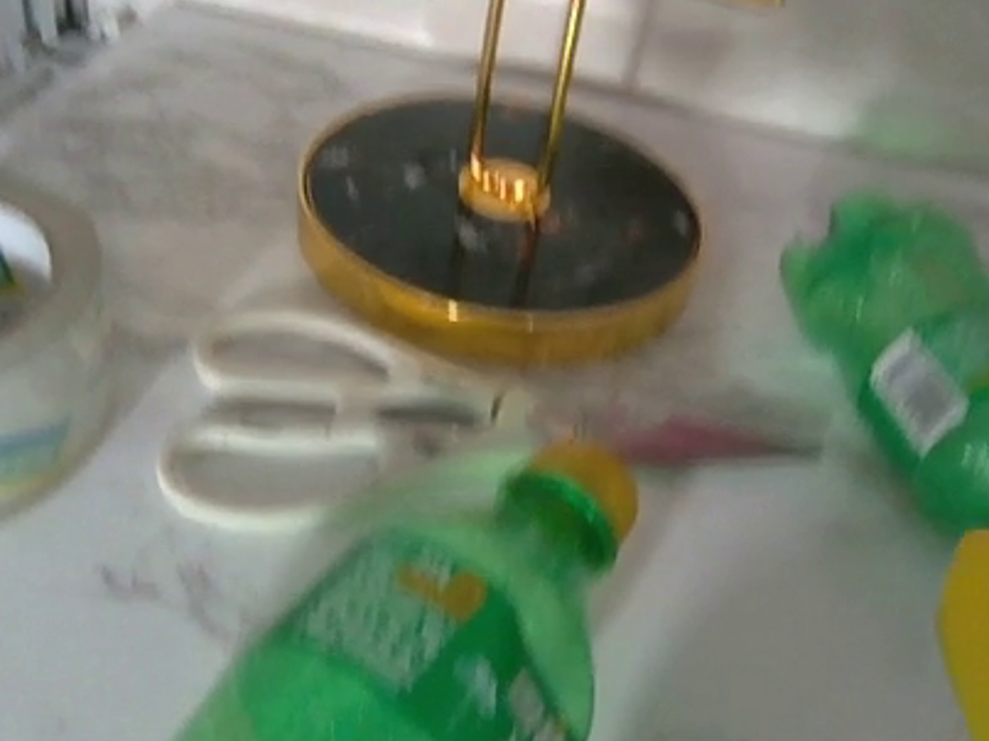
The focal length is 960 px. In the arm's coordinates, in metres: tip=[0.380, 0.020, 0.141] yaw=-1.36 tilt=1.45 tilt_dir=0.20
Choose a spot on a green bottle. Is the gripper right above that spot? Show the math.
Green bottle: pixel (393, 668)
Going straight down, the gripper lands: below the picture
Error right in the picture ≈ -0.002 m
Error up in the picture ≈ 0.032 m
Picture right, in the arm's axes = (cos(yaw), sin(yaw)) = (cos(-1.36), sin(-1.36)) = (0.209, -0.978)
Picture up, in the arm's axes = (-sin(yaw), cos(yaw)) = (0.978, 0.209)
Move = error right × picture right + error up × picture up = -0.002 × (0.209, -0.978) + 0.032 × (0.978, 0.209) = (0.031, 0.009) m
New position = tip + move = (0.380, 0.020) + (0.031, 0.009) = (0.411, 0.029) m
Length of the move = √(0.031² + 0.009²) = 0.032 m
Lined up (within 0.02 m)? 0.032 ≥ 0.02, so no
